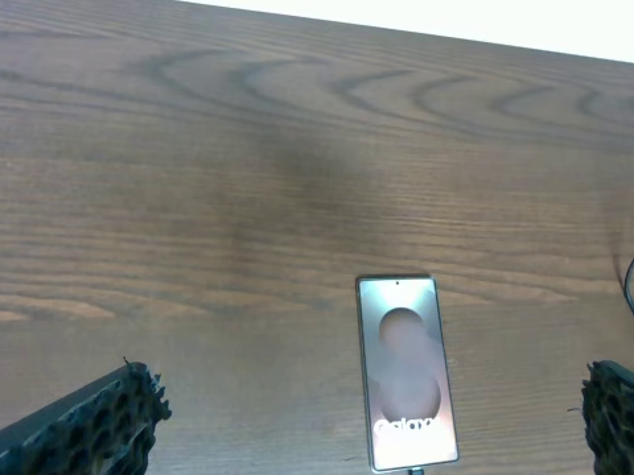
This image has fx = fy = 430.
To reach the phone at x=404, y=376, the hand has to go right.
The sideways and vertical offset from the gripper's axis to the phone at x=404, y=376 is 38 millimetres right and 203 millimetres down.
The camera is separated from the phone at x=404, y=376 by 376 millimetres.
